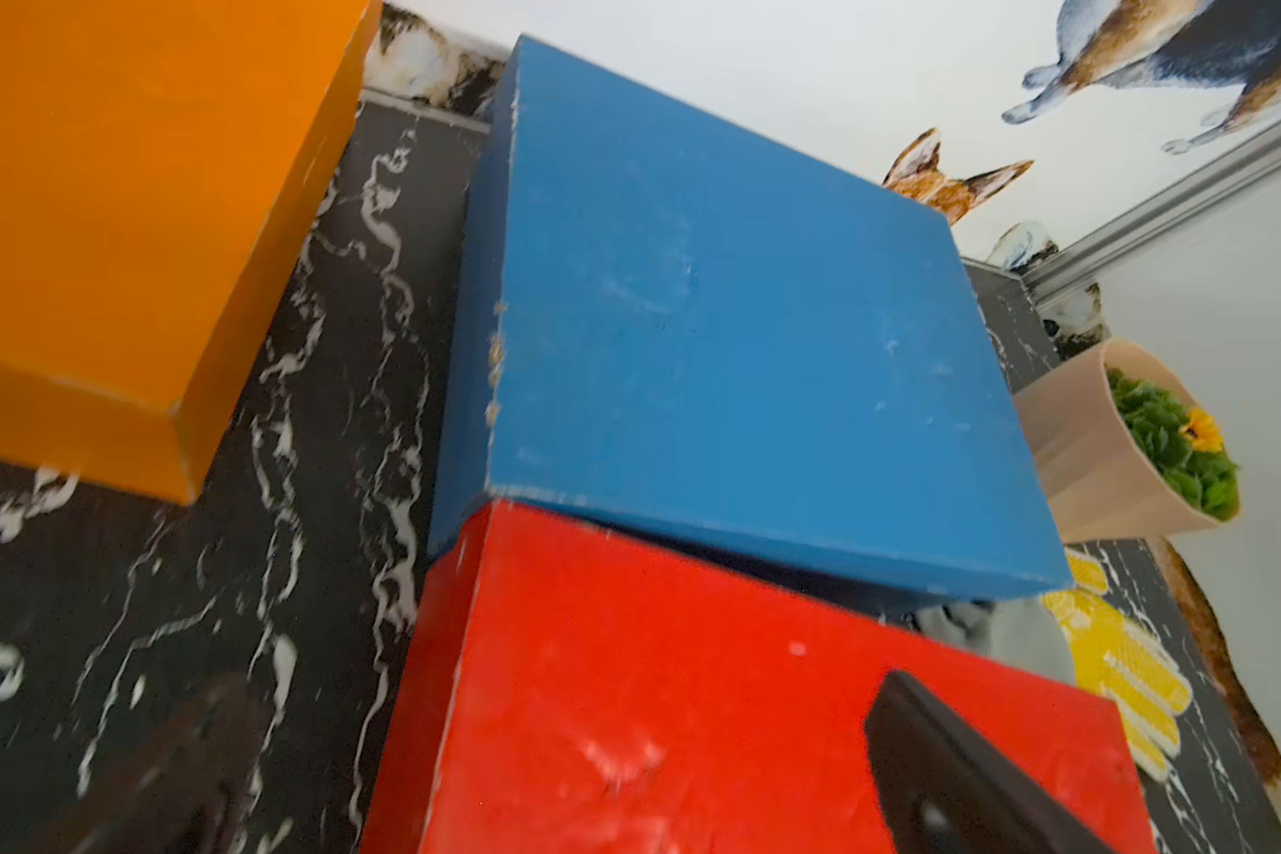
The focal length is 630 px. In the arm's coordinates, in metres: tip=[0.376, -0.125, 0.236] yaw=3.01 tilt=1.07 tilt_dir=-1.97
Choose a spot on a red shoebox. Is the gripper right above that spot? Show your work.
Red shoebox: pixel (628, 755)
Spot straight below the gripper: (344, 737)
Offset right in the image: about 0.075 m
Offset up in the image: about -0.006 m
Image right, in the arm's axes = (cos(yaw), sin(yaw)) = (cos(3.01), sin(3.01)) = (-0.991, 0.131)
Image up, in the arm's axes = (-sin(yaw), cos(yaw)) = (-0.131, -0.991)
Move = offset right * image right + offset up * image up = 0.075 * (-0.991, 0.131) + (-0.006) * (-0.131, -0.991) = (-0.074, 0.016) m
New position = tip + move = (0.376, -0.125) + (-0.074, 0.016) = (0.302, -0.109) m
Distance to move = sqrt((-0.074)^2 + 0.016^2) = 0.076 m
Lined up (within 0.02 m)? 0.076 >= 0.02, so no
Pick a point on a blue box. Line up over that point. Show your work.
Blue box: pixel (728, 365)
Spot straight below the gripper: (344, 737)
Offset right in the image: about 0.134 m
Offset up in the image: about 0.142 m
Image right, in the arm's axes = (cos(yaw), sin(yaw)) = (cos(3.01), sin(3.01)) = (-0.991, 0.131)
Image up, in the arm's axes = (-sin(yaw), cos(yaw)) = (-0.131, -0.991)
Move = offset right * image right + offset up * image up = 0.134 * (-0.991, 0.131) + 0.142 * (-0.131, -0.991) = (-0.151, -0.123) m
New position = tip + move = (0.376, -0.125) + (-0.151, -0.123) = (0.225, -0.248) m
Distance to move = sqrt((-0.151)^2 + (-0.123)^2) = 0.195 m
Lined up to begin with (within 0.02 m)? 0.195 >= 0.02, so no
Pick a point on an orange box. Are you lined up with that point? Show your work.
Orange box: pixel (29, 52)
Spot straight below the gripper: (344, 737)
Offset right in the image: about -0.161 m
Offset up in the image: about 0.198 m
Image right, in the arm's axes = (cos(yaw), sin(yaw)) = (cos(3.01), sin(3.01)) = (-0.991, 0.131)
Image up, in the arm's axes = (-sin(yaw), cos(yaw)) = (-0.131, -0.991)
Move = offset right * image right + offset up * image up = -0.161 * (-0.991, 0.131) + 0.198 * (-0.131, -0.991) = (0.134, -0.217) m
New position = tip + move = (0.376, -0.125) + (0.134, -0.217) = (0.510, -0.342) m
Distance to move = sqrt(0.134^2 + (-0.217)^2) = 0.255 m
Lined up (within 0.02 m)? 0.255 >= 0.02, so no
